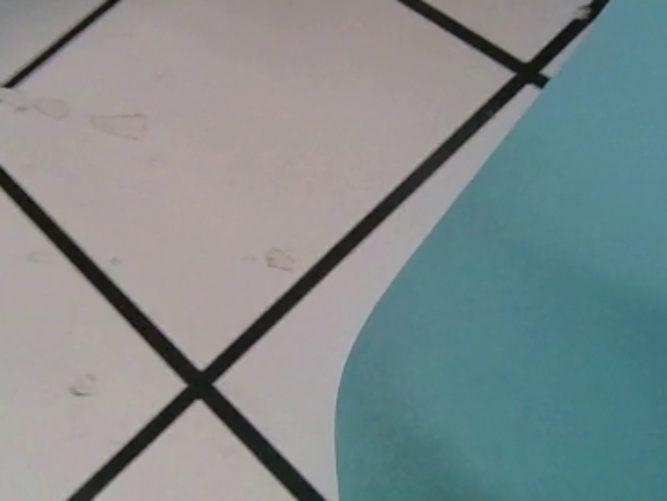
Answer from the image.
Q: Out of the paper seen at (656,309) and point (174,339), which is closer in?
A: The paper seen at (656,309) is closer.
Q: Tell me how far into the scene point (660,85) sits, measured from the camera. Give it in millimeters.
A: About 154mm.
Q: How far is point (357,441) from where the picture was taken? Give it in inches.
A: Roughly 5.2in.
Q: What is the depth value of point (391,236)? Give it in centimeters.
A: Estimated at 15.3cm.
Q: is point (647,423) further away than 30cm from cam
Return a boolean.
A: False
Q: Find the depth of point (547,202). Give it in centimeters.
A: Depth: 14.4cm.
